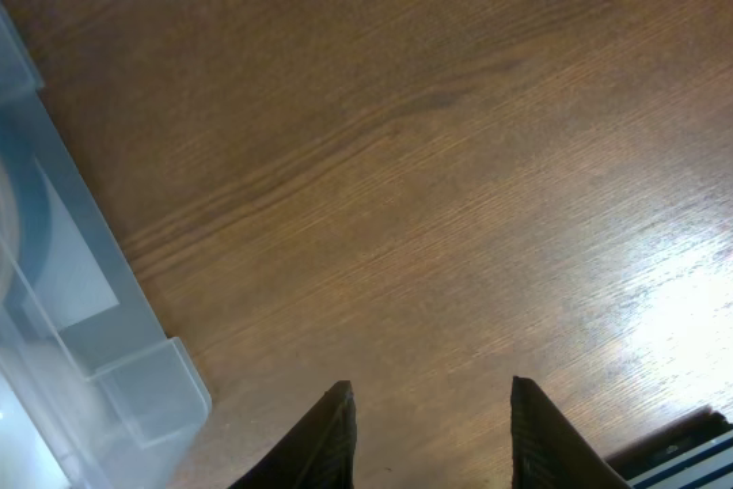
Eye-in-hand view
gripper approach offset of the container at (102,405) - 19.2 centimeters.
the container vertical misalignment, end effector frame - Down by 19.4 centimeters.
required lateral move for the container - Left.
